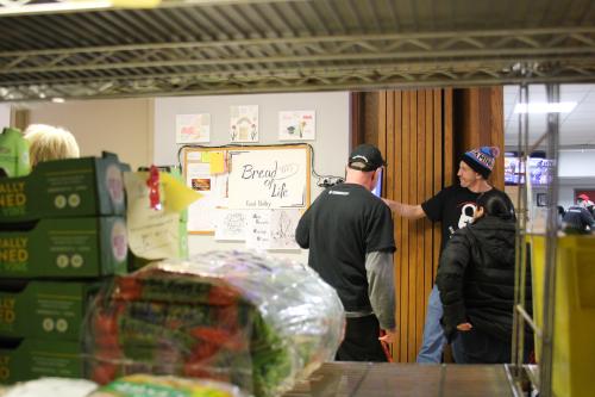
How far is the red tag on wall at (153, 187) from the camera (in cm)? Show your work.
Edges: (152, 165), (154, 209)
Real span ~ 10.0 cm
Span in pixels = sqrt((154 - 152)**2 + (209 - 165)**2) = 44 px
Focal length ~ 590 px
Depth = focal length * real span / span in pixels = 590 * 10.0 / 44 = 134.1 cm
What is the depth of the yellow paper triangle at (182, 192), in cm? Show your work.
Edges: (161, 195), (201, 195)
Real span ~ 9.8 cm
Span in pixels = 201 - 161 = 40 px
Depth = focal length * real span / span in pixels = 590 * 9.8 / 40 = 144.6 cm
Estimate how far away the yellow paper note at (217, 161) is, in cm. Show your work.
Edges: (217, 151), (217, 174)
Real span ~ 18.7 cm
Span in pixels = 174 - 151 = 23 px
Depth = focal length * real span / span in pixels = 590 * 18.7 / 23 = 479.7 cm
